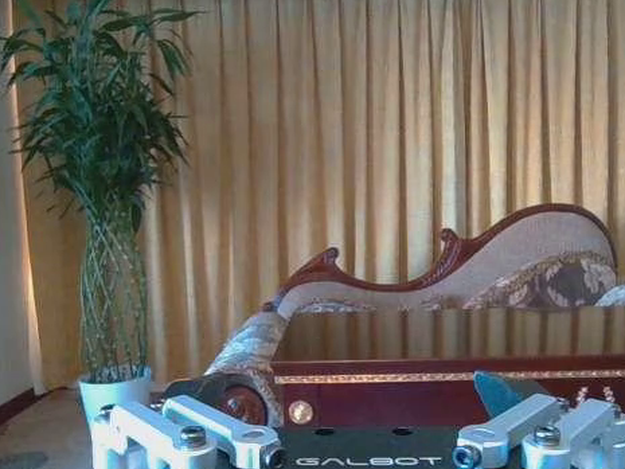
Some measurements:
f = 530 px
* **the spot at pixel column 442, row 280 depth value:** 8.4 feet
* **the spot at pixel column 114, row 42 depth value:** 8.2 feet
* **the spot at pixel column 553, row 321 depth value:** 3.9 feet
* **the spot at pixel column 163, row 297 depth value:** 10.3 feet
* **the spot at pixel column 172, row 210 depth value:** 10.3 feet
* **the spot at pixel column 88, row 202 depth value:** 7.8 feet
